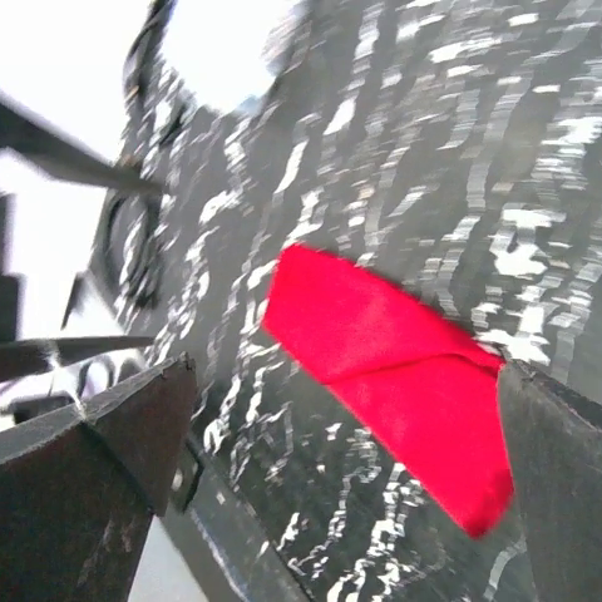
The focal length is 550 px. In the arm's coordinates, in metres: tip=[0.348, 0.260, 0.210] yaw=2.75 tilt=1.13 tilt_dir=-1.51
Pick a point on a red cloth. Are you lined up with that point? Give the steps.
Red cloth: pixel (404, 369)
Going straight down, the gripper lands at: (598, 357)
Error right in the image ~ -0.114 m
Error up in the image ~ -0.008 m
Image right, in the arm's axes = (cos(yaw), sin(yaw)) = (cos(2.75), sin(2.75)) = (-0.924, 0.382)
Image up, in the arm's axes = (-sin(yaw), cos(yaw)) = (-0.382, -0.924)
Move = error right * image right + error up * image up = -0.114 * (-0.924, 0.382) + (-0.008) * (-0.382, -0.924) = (0.108, -0.036) m
New position = tip + move = (0.348, 0.260) + (0.108, -0.036) = (0.456, 0.224) m
Distance to move = sqrt(0.108**2 + (-0.036)**2) = 0.114 m
Lined up (within 0.02 m)? 0.114 >= 0.02, so no
